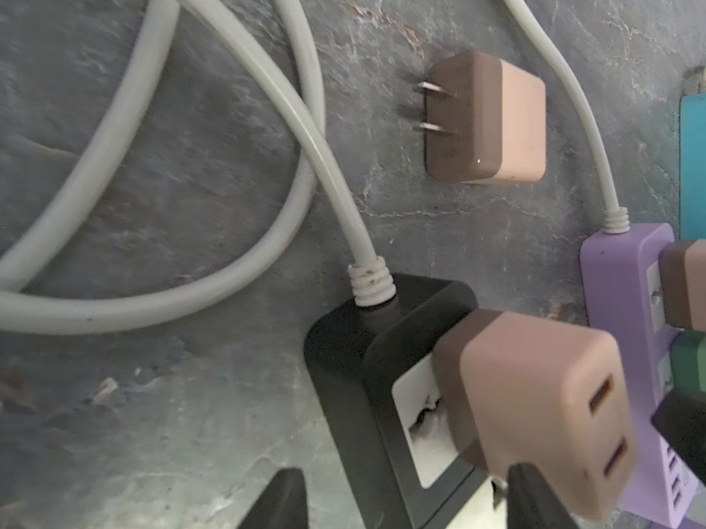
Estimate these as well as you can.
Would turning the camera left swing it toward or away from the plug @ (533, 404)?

Away from

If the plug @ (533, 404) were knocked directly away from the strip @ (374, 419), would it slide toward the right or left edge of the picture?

Right

